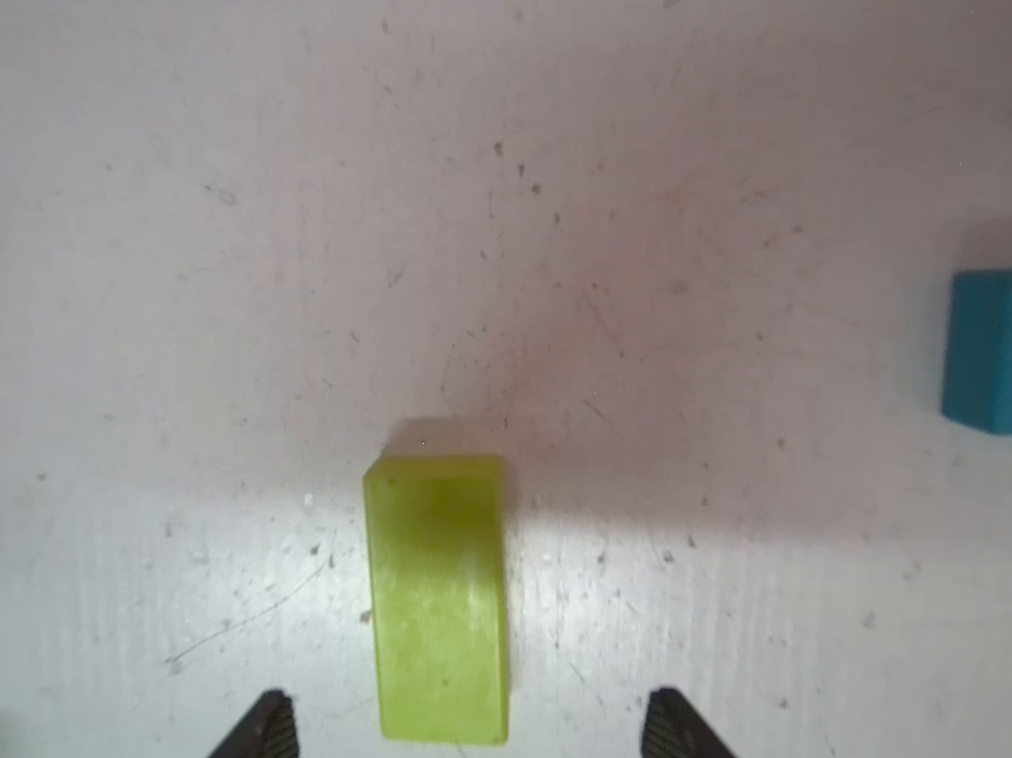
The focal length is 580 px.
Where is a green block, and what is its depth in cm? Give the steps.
Pixel: (432, 497)
Edge pixels: (373, 602), (504, 599)
Apparent size = sqrt((504 - 373)**2 + (602 - 599)**2) = 131 px
Actual size ~ 3.0 cm
Depth = focal length * actual size / apparent size = 580 * 3.0 / 131 = 13.3 cm
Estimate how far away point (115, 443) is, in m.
0.143
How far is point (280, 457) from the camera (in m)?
0.141
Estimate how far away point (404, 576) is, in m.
0.130
